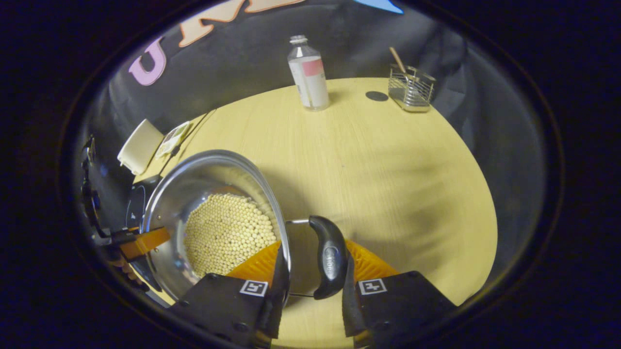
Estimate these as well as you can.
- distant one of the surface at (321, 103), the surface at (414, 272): surface at (321, 103)
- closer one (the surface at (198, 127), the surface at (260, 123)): surface at (260, 123)
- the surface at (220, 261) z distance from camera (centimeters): 15.6
